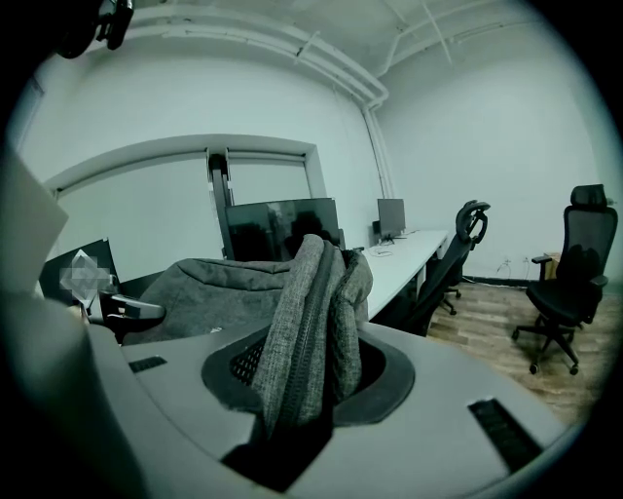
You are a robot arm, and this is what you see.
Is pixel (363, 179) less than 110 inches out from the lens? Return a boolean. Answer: True
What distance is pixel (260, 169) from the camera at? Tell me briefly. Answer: Depth: 42.0 inches.
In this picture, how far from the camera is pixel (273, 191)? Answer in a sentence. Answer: That's 44.7 inches.
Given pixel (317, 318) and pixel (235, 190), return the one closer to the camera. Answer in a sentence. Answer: The nearer one is pixel (317, 318).
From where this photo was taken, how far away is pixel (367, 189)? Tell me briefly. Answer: Depth: 61.8 inches.
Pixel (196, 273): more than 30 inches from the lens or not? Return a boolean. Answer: False
